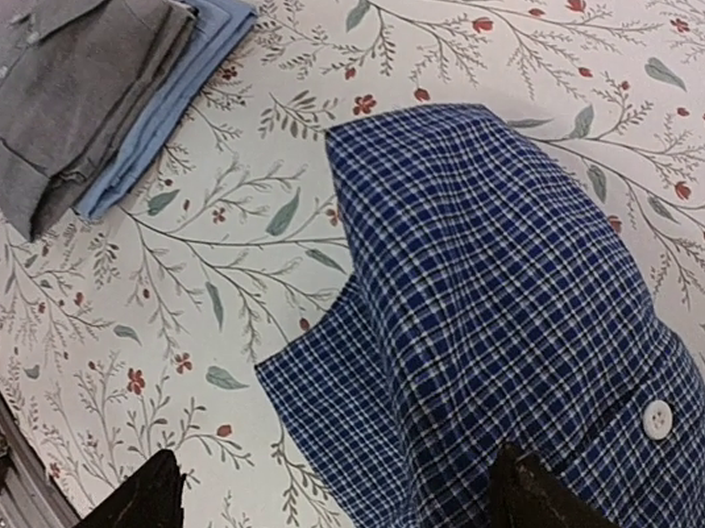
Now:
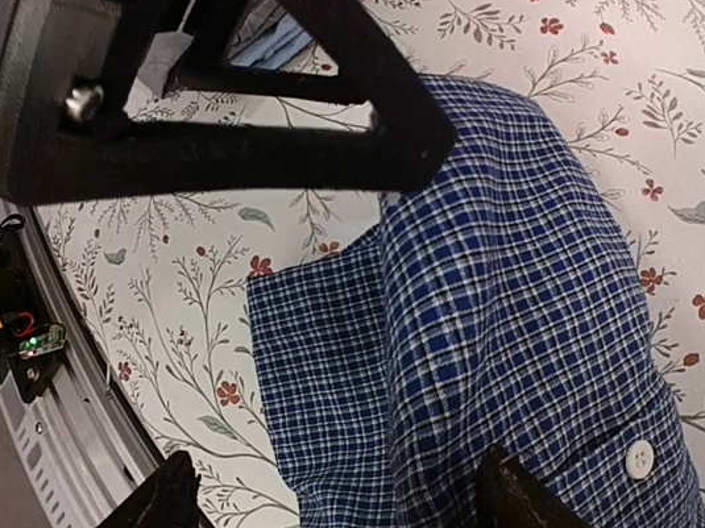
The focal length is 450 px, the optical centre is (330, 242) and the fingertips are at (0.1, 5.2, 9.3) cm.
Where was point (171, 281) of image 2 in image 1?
[75, 392]
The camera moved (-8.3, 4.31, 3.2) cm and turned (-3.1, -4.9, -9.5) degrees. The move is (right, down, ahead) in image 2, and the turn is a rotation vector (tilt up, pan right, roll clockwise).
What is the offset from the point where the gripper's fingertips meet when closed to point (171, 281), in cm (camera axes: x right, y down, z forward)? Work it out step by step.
Match in image 1: (75, 392)
Lens distortion: too large to triangulate
Depth by eye ≈ 29.5 cm
Right of the camera ≈ -10.9 cm
Down from the camera ≈ 2.6 cm
From the fingertips = (right, down, depth) - fingertips = (-10.9, 2.6, 29.5) - (0.1, 5.2, 9.3) = (-11.0, -2.6, 20.2) cm
Is that point where the fingertips would close? no
